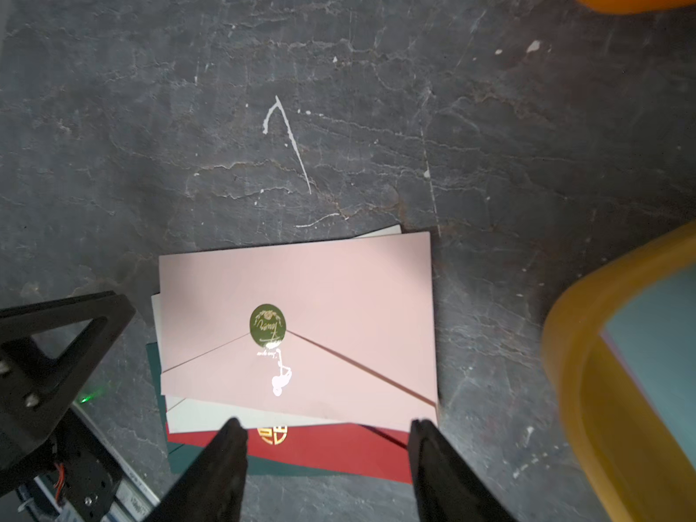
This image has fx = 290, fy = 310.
Measure the width of the pink envelope from the image. In centimetres, please.
Answer: Approx. 11.3 centimeters
